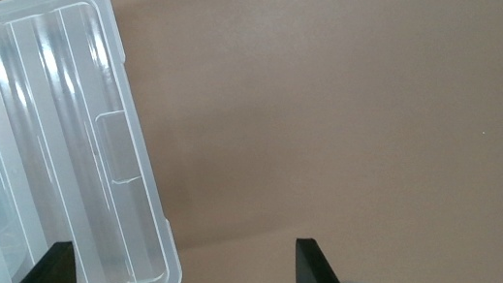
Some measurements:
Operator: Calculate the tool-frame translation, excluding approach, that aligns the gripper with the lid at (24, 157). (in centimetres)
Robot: Left by 23.7 cm and down by 4.3 cm.
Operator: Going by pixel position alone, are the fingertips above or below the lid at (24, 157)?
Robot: Below.
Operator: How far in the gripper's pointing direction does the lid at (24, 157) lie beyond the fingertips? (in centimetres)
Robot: 33.8 cm.
